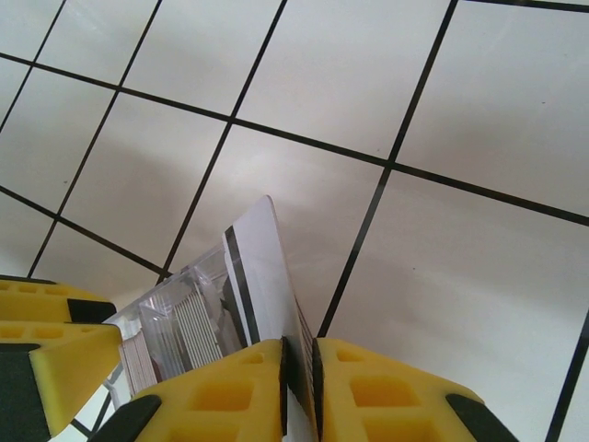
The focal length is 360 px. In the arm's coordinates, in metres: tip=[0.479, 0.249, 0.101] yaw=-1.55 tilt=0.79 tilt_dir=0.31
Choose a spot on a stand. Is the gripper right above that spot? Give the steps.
Stand: at (179, 322)
Spot straight below the gripper: (303, 358)
Error right in the image ≈ -0.061 m
Error up in the image ≈ 0.011 m
Image right, in the arm's axes = (cos(yaw), sin(yaw)) = (cos(-1.55), sin(-1.55)) = (0.021, -1.000)
Image up, in the arm's axes = (-sin(yaw), cos(yaw)) = (1.000, 0.021)
Move = error right × image right + error up × image up = -0.061 × (0.021, -1.000) + 0.011 × (1.000, 0.021) = (0.010, 0.061) m
Target = tip + move = (0.479, 0.249) + (0.010, 0.061) = (0.489, 0.310) m
Distance to move = √(0.010² + 0.061²) = 0.062 m
Lined up (within 0.02 m)? 0.062 ≥ 0.02, so no
